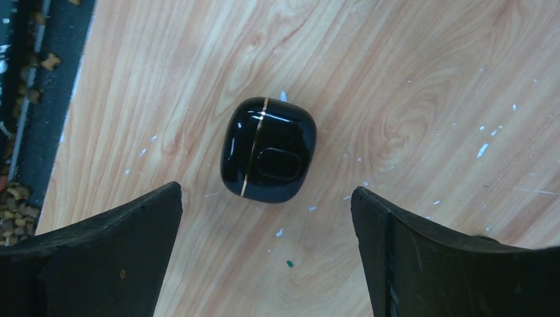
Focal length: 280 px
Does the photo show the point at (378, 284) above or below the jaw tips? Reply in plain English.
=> In the photo, the point at (378, 284) is below the jaw tips.
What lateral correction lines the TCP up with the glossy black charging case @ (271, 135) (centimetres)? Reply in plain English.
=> For the fingers to line up with the glossy black charging case, the hand should shift 0.3 cm to the right.
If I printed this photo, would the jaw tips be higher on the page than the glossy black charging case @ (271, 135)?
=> No.
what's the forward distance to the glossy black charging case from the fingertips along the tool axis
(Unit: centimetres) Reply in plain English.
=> Along the tool axis, the glossy black charging case sits beyond the tool tip by 1.1 cm.
